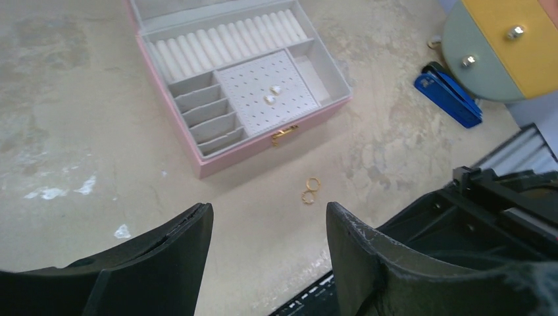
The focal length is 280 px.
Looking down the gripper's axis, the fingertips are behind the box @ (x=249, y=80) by 9.3 in.
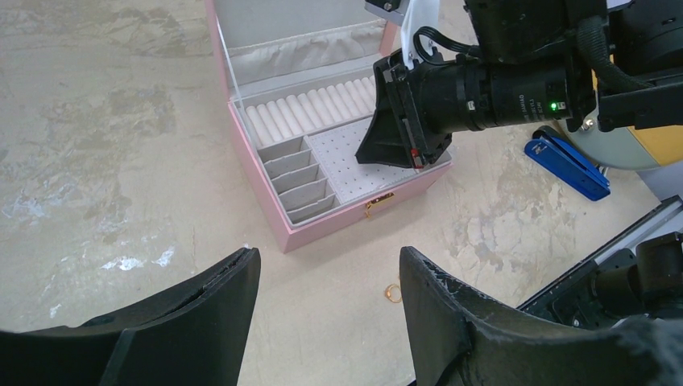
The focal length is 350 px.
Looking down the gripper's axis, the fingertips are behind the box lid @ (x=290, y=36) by 12.5 in.
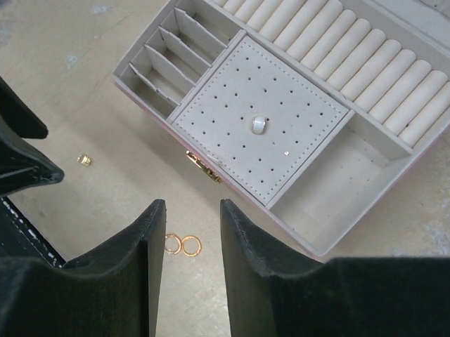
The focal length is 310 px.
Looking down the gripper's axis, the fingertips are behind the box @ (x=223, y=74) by 5.4 in.
